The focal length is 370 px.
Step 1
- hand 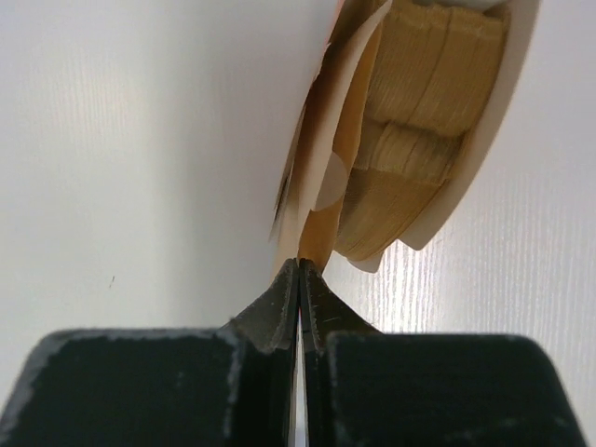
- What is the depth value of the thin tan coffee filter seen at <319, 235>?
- Estimated at 14.6 cm.
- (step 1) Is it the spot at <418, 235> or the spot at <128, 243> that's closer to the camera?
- Looks like the spot at <418, 235>.
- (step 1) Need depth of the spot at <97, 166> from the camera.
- Around 25.0 cm.
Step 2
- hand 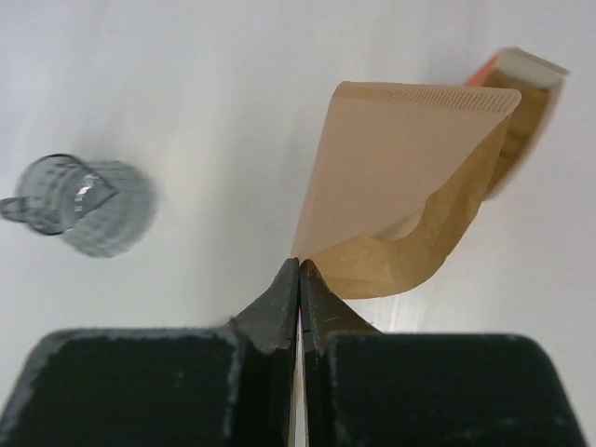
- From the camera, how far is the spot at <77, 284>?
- Estimated at 41.1 cm.
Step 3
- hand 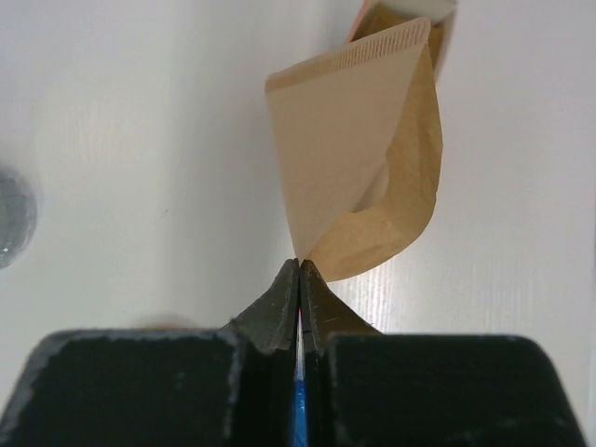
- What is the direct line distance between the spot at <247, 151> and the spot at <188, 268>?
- It comes to 12.6 cm.
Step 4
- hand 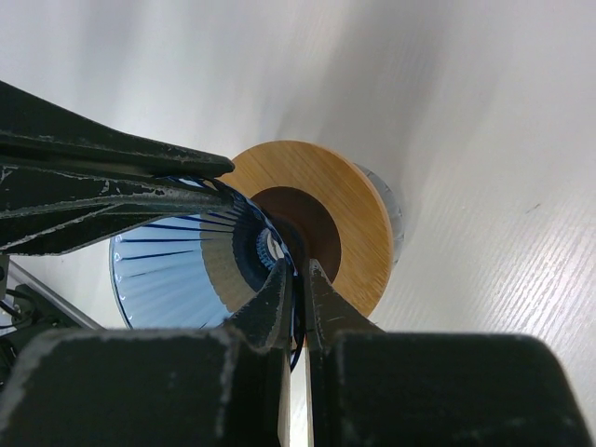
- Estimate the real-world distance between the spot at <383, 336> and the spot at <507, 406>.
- Around 1.1 cm.
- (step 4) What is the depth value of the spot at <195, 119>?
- It's roughly 34.4 cm from the lens.
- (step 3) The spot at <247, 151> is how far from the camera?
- 34.4 cm from the camera.
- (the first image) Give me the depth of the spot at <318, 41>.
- Somewhere near 22.0 cm.
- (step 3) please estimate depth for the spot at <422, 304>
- Its depth is about 34.4 cm.
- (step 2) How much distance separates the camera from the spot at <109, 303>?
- I'd estimate 40.5 cm.
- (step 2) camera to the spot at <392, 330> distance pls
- Estimated at 37.2 cm.
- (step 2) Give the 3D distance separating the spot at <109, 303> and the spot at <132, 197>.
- 12.6 cm
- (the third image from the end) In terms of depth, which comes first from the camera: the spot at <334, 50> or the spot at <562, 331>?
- The spot at <562, 331>.
